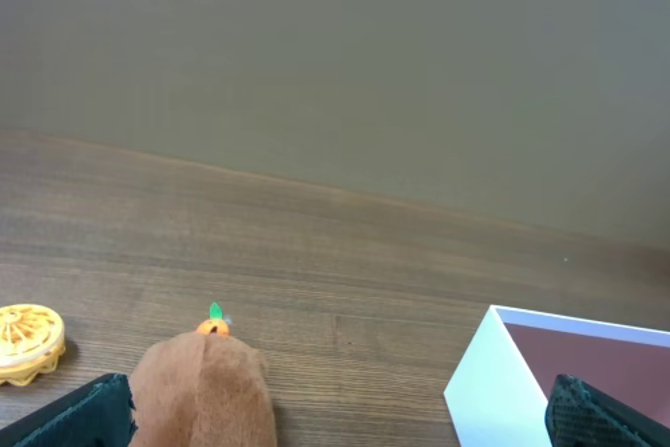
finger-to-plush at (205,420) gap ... 4.6 in.
